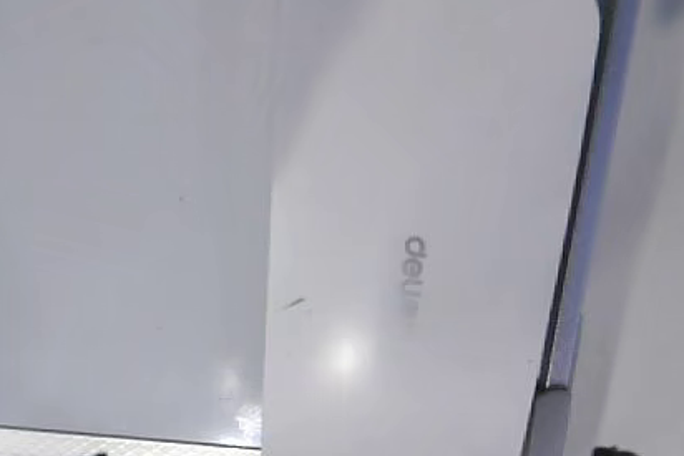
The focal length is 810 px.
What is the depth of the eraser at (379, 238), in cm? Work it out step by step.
Physical size ≈ 6.3 cm
Edge pixels: (269, 233), (561, 248)
Size in the image = √((561 - 269)² + (248 - 233)²) = 292 px
Distance = focal length · physical size / size in the image = 810 · 6.3 / 292 = 17.5 cm
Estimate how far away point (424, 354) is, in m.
0.188
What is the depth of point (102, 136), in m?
0.205
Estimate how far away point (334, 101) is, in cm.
16.7
